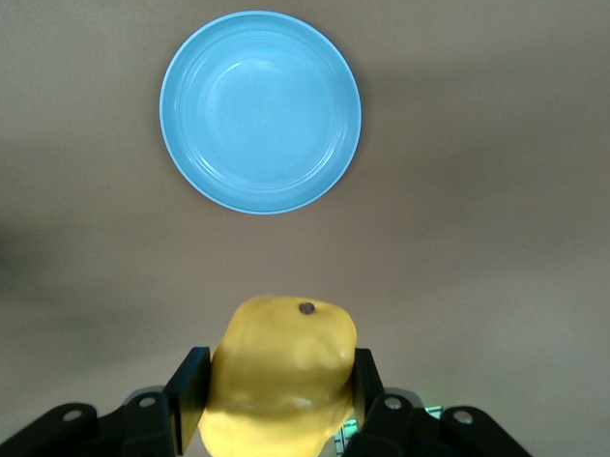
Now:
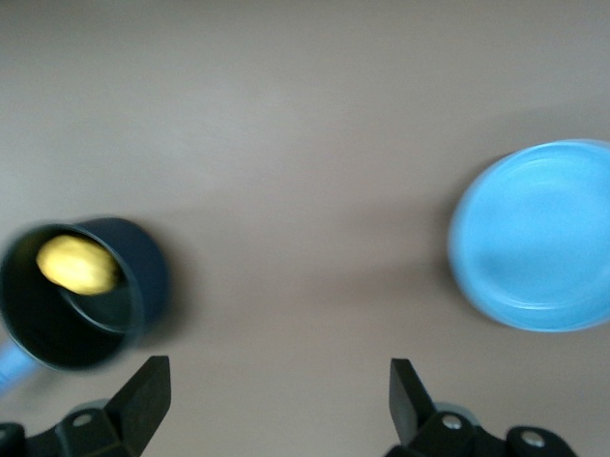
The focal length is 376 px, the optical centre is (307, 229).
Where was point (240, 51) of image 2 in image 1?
out of view
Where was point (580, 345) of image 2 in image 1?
[318, 225]
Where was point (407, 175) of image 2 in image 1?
[110, 54]
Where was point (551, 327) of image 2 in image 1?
[282, 212]
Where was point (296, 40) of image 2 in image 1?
out of view
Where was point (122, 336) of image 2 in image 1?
out of view
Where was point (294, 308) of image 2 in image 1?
[27, 213]
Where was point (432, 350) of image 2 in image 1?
[183, 242]
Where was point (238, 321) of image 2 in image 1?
out of view
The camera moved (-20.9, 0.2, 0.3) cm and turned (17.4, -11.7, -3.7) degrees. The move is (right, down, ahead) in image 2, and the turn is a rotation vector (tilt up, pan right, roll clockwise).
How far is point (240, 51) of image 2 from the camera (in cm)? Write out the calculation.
Match in image 1: out of view, so can't triangulate
Estimated depth: about 40.9 cm
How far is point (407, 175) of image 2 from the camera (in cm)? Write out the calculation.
Match in image 1: (110, 54)
Lens distortion: small
Without the rotation = (110, 54) rotated by (-17.4, 11.7, 3.7) degrees = (218, 179)
Shift in x = 218 - 407 = -189 px
Pixels from centre = 218 - 307 = -89 px
Depth = (focal length * move right - pixels from centre * move ahead) / shift = (376 * (-20.9) - (-89) * 0.3) / (-189) = (-7858.4 - (-26.7)) / (-189) = -7831.7 / (-189) = 41.4 cm
